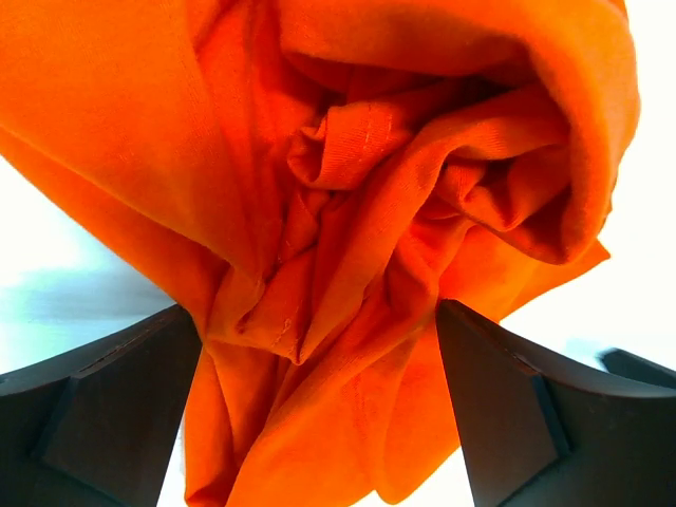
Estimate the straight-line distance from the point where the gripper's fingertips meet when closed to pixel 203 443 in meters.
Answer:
0.070

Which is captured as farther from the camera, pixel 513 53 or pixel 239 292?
pixel 239 292

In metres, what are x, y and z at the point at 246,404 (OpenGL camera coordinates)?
(-0.031, -0.052, -0.148)

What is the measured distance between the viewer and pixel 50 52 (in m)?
0.081

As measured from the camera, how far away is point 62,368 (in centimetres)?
8.3

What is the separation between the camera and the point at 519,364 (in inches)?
3.34

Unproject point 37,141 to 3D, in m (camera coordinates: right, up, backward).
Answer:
(-0.062, 0.025, -0.085)

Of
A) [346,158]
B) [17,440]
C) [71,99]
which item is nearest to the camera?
[17,440]

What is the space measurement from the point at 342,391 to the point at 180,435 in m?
0.072

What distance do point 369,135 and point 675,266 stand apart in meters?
0.323

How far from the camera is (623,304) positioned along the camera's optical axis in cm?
29.3

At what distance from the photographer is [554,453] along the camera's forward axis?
0.069 metres

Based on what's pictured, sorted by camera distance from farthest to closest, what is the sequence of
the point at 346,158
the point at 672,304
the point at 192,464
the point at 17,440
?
the point at 672,304 > the point at 192,464 > the point at 346,158 > the point at 17,440

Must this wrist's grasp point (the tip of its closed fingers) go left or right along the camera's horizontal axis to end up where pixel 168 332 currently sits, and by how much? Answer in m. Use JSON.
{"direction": "left", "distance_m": 0.043}

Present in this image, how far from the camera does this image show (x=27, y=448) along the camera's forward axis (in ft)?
0.216

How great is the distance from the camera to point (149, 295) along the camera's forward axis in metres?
0.139

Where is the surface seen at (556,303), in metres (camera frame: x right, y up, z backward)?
(0.137, -0.027, -0.252)

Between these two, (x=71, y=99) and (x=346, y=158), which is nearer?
(x=71, y=99)

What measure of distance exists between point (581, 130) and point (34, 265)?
0.488 feet

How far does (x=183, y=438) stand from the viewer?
0.541ft

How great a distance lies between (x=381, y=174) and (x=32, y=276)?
10.6 centimetres

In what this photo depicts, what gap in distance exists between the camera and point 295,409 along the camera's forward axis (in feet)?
0.439

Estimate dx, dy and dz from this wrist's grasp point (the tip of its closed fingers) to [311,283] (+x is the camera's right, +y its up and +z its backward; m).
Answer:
(-0.001, 0.010, 0.028)

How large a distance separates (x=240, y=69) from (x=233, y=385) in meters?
0.100

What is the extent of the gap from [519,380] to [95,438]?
0.087m

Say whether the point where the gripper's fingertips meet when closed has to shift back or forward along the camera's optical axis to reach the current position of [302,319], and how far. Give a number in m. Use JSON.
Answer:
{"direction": "back", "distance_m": 0.027}

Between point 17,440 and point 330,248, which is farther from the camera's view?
point 330,248
